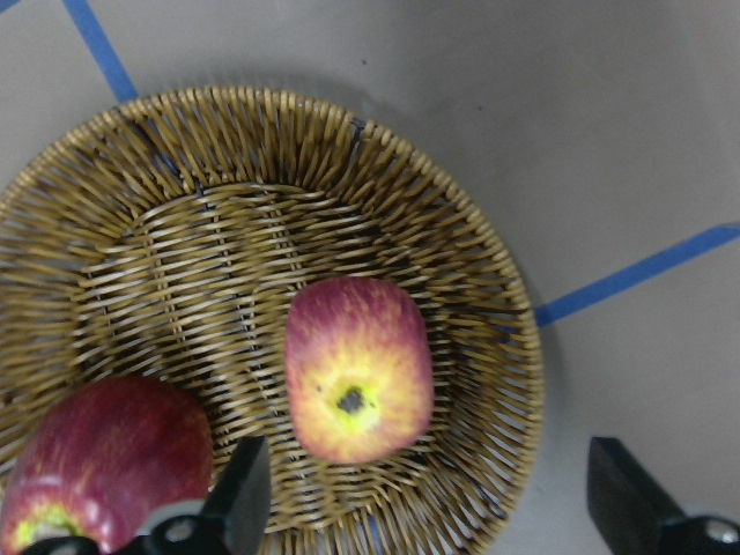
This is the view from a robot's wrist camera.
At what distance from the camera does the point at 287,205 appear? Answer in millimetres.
254 mm
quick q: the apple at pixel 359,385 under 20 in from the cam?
yes
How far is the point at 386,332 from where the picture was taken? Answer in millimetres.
215 mm
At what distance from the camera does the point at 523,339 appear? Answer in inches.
9.2 in
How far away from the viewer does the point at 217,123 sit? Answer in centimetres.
22.4 cm
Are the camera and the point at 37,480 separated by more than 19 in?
no
